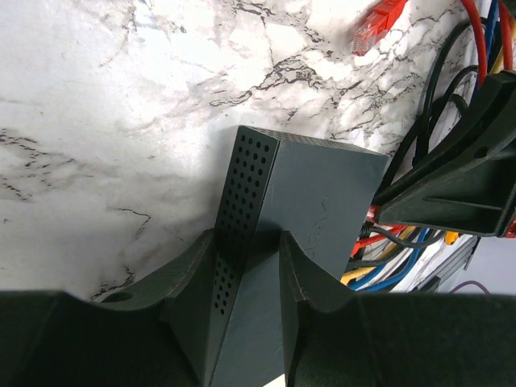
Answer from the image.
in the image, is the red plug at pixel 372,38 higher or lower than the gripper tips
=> Higher.
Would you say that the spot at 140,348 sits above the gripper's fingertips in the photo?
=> No.
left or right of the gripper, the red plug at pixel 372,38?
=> Right.
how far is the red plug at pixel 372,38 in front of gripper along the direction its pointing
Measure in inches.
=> Around 3.3in.
